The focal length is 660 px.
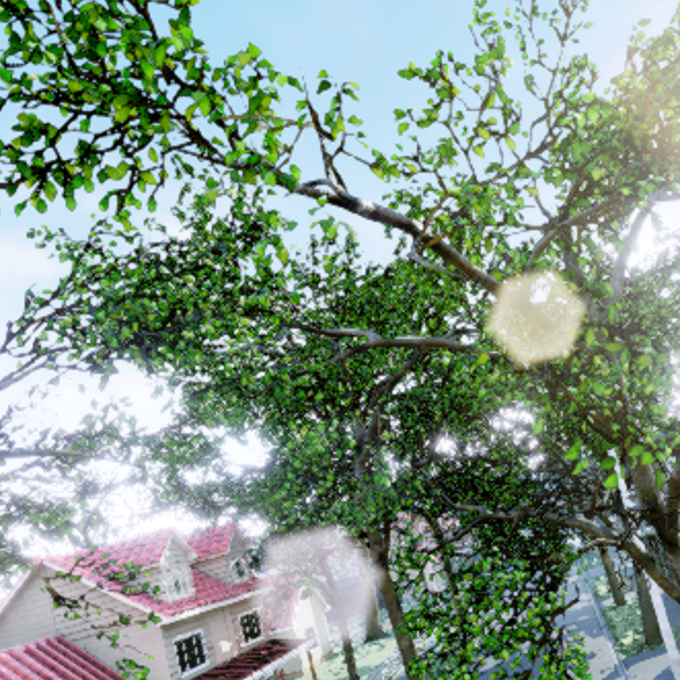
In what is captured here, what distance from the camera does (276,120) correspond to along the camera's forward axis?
18.1 feet

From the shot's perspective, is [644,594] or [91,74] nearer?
[91,74]

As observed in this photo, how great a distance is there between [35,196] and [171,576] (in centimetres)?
2154

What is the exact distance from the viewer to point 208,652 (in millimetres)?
25096

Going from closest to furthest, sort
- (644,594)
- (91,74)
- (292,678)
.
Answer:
(91,74), (644,594), (292,678)

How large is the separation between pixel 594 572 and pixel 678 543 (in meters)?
46.3

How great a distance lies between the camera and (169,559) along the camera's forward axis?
25.0 meters

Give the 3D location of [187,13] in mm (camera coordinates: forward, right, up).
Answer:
(5556, -1062, 2369)

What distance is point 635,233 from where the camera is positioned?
462 inches

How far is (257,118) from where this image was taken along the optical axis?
5.15 meters

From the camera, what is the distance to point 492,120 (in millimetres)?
6144

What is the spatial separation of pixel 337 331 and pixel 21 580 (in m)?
19.4

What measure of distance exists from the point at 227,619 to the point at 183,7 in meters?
25.9

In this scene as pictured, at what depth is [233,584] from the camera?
28.6 m

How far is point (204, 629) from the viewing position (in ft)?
83.3

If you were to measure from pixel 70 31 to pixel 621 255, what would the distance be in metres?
9.23

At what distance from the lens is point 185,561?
2597cm

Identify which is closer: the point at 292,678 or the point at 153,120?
the point at 153,120

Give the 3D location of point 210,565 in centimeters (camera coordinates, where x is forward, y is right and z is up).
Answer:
(2889, -553, -1006)

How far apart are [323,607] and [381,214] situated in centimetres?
4407

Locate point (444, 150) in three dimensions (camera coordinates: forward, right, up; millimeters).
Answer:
(7043, 1133, 1896)

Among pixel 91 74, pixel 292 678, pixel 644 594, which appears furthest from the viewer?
pixel 292 678
